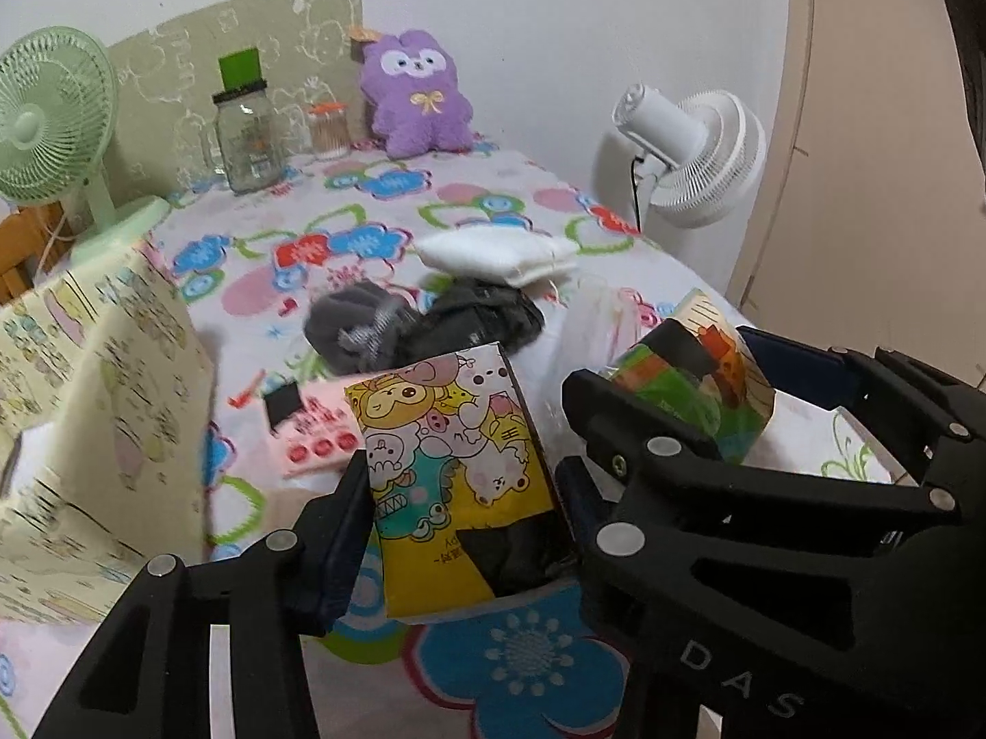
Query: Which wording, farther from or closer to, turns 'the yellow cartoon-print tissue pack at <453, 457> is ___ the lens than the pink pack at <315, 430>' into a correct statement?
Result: Closer to
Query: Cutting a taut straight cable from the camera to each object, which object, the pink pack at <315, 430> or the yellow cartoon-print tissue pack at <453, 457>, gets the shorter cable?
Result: The yellow cartoon-print tissue pack
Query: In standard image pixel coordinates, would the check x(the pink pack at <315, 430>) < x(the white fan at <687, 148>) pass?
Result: Yes
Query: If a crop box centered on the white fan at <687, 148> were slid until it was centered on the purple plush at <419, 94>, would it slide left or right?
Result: Left
